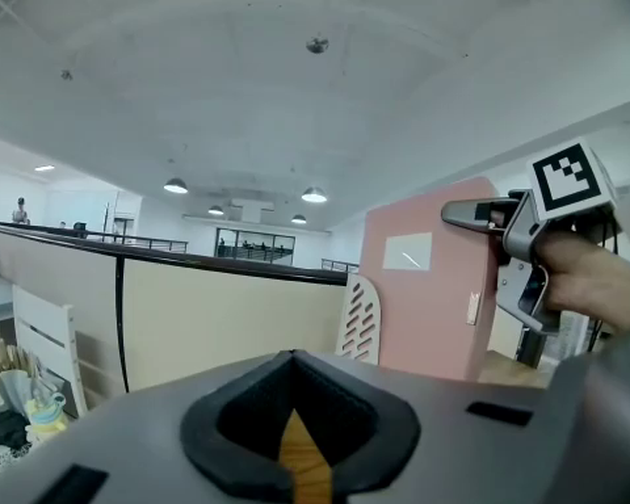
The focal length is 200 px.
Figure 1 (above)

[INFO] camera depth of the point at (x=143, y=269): 0.5 m
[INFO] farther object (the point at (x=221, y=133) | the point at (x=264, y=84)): the point at (x=221, y=133)
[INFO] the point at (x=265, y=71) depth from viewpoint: 2.1 m
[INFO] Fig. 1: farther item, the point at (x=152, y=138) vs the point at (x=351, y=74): the point at (x=152, y=138)
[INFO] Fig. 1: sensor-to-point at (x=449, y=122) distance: 1.9 m
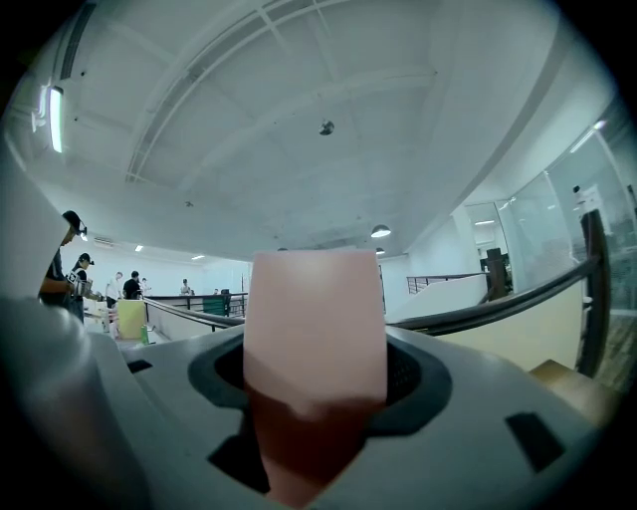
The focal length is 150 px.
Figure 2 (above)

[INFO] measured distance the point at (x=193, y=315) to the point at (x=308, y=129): 2.8 m
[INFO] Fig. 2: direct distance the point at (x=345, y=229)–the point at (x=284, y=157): 3.5 m
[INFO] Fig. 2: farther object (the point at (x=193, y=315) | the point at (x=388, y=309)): the point at (x=388, y=309)
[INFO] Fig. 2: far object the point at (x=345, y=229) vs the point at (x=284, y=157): the point at (x=345, y=229)
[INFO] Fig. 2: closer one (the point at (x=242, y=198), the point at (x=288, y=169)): the point at (x=288, y=169)
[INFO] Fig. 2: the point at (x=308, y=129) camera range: 2.0 m
